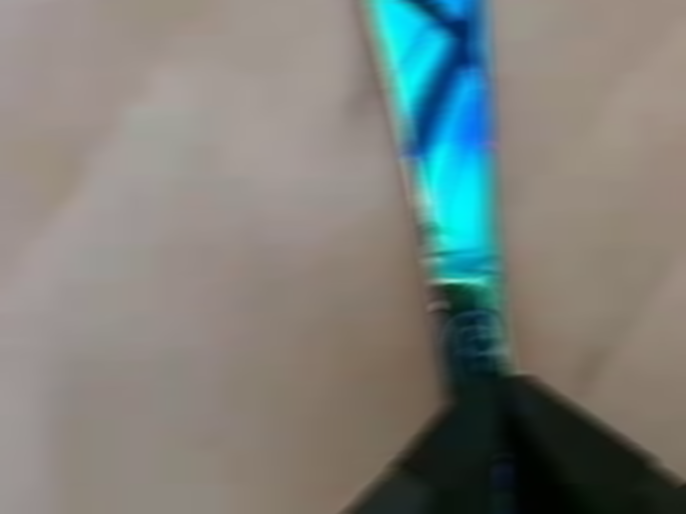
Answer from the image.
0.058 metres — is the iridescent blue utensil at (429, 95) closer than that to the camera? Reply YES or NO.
NO
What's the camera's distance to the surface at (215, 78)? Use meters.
0.116 metres
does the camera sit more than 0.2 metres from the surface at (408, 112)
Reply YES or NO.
NO
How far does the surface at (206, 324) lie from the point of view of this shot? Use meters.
0.114 metres
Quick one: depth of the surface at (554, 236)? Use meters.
0.112 metres
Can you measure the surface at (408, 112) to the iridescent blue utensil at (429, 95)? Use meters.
0.004 metres
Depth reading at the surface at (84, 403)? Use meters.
0.114 metres
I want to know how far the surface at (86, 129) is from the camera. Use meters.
0.116 metres
